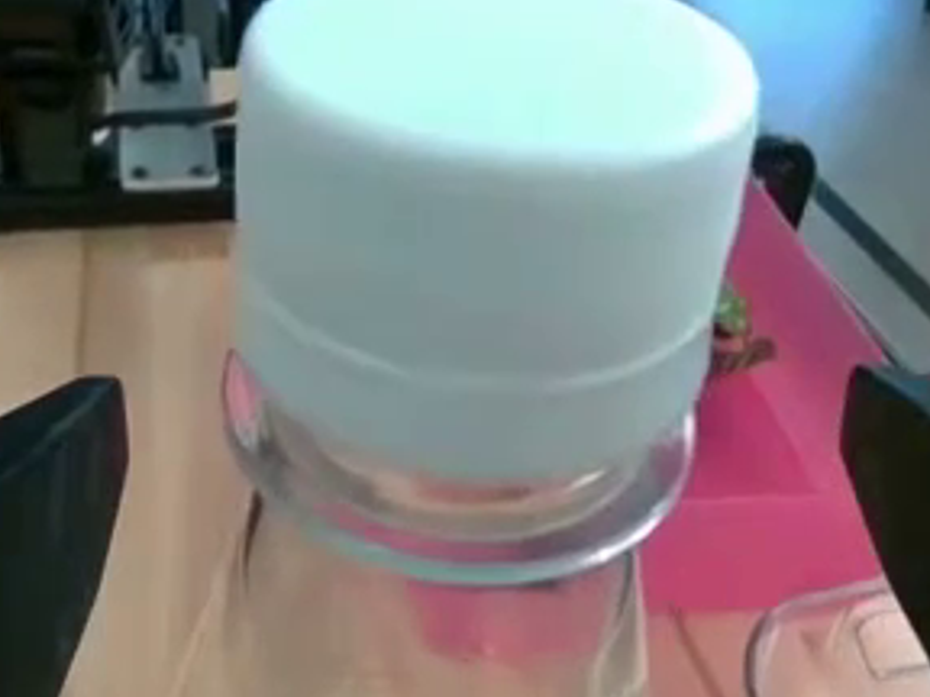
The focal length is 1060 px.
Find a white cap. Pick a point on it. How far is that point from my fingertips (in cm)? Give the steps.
Where the fingertips would meet: pixel (513, 427), depth ≈ 10.9 cm
White cap: pixel (498, 108), depth ≈ 5.0 cm
Forward = object depth - fingertip depth = 5.0 - 10.9 = -5.9 cm
Right of the fingertips ≈ -0.6 cm
Down from the fingertips ≈ -2.5 cm
Straight-line distance = sqrt(forward^2 + right^2 + down^2) = sqrt((-5.9)^2 + (-0.6)^2 + (-2.5)^2) = 6.4 cm
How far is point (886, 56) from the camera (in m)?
3.099
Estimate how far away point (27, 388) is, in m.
0.447
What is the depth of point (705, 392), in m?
0.473
